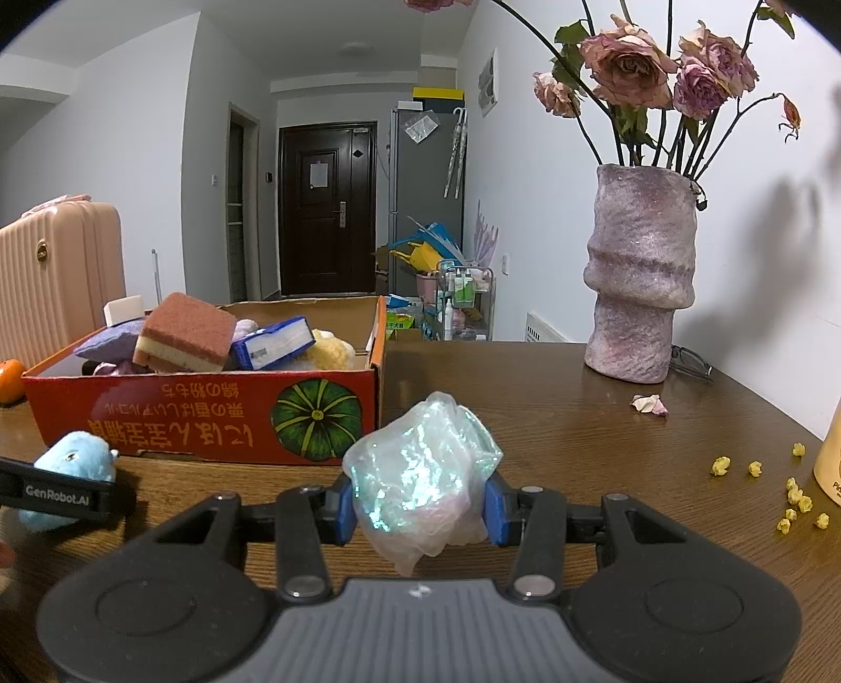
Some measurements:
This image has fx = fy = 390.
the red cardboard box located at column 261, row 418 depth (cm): 24
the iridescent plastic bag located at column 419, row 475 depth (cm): 12
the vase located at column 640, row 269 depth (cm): 35
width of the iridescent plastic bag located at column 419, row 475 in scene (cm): 5
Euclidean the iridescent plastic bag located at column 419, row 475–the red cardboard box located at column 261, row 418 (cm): 16
